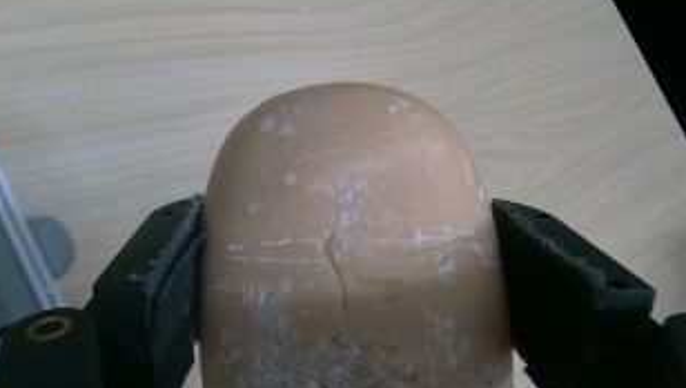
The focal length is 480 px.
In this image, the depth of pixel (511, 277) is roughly 9.0 centimeters.
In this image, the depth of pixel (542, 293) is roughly 8.1 centimeters.
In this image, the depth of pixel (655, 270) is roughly 38.0 centimeters.
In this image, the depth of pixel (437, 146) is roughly 8.8 centimeters.
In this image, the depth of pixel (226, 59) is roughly 23.8 centimeters.
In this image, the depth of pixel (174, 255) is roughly 7.5 centimeters.
